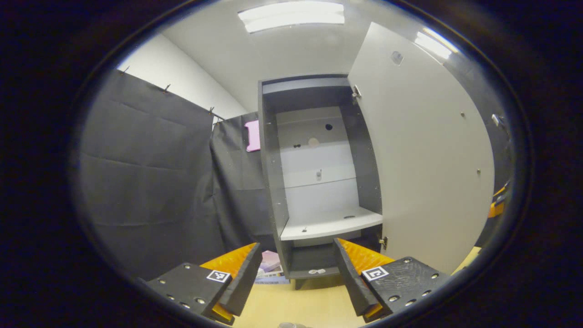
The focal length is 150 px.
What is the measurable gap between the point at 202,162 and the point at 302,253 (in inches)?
39.39

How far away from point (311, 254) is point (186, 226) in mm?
849

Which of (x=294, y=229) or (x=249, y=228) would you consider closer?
(x=294, y=229)

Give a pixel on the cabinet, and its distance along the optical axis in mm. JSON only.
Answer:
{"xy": [319, 182], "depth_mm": 703}

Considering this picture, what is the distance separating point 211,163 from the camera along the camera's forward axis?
3.366ft

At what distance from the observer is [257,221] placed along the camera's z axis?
0.920m

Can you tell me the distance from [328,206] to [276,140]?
44.0cm

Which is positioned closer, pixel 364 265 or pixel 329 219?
pixel 364 265

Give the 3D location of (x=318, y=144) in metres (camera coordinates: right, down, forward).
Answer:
(0.137, -0.130, 0.733)

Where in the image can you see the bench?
[291,300]

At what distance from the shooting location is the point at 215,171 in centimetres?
103.1

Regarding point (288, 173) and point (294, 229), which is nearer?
point (294, 229)

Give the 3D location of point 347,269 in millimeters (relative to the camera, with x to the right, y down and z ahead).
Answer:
(40, 84, 74)

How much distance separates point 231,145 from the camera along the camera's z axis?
1.061 metres

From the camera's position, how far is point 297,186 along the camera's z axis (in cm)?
70.6

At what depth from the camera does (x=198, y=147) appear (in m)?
1.041

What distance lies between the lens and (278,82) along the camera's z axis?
525mm

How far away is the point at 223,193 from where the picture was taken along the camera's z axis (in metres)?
0.973

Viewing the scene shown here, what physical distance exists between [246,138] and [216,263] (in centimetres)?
108.0
